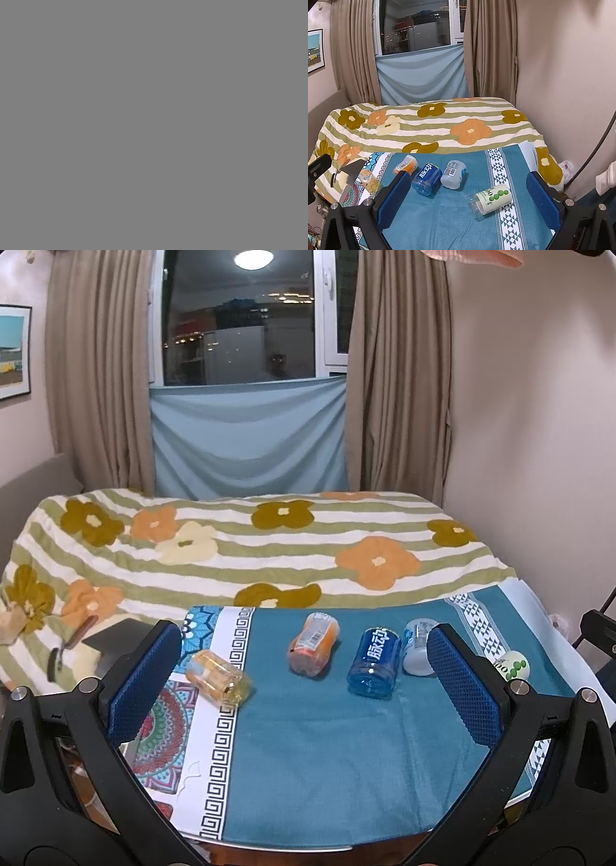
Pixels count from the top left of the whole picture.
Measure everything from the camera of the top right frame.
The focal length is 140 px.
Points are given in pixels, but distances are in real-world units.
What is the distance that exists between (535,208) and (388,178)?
0.501m

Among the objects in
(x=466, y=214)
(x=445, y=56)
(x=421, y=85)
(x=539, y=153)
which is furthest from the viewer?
(x=421, y=85)

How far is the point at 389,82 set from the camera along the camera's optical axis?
148.9cm

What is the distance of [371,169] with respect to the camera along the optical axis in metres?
0.466

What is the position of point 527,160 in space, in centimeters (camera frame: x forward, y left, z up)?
(45.8, -23.9, -12.7)

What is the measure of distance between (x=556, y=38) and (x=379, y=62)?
1.787 m

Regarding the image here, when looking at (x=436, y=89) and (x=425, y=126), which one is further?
(x=436, y=89)

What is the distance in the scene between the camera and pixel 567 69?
0.637 meters

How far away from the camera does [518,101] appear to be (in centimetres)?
141.6

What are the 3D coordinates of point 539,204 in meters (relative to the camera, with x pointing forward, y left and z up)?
(0.078, -0.056, -0.057)

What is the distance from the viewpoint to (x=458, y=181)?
373mm

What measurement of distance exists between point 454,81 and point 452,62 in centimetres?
23.2

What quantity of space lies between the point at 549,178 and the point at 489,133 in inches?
19.70

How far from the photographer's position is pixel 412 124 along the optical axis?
3.497 ft

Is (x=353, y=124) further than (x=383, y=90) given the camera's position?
No

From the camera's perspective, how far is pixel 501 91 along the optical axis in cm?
155.3

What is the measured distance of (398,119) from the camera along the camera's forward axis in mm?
1130
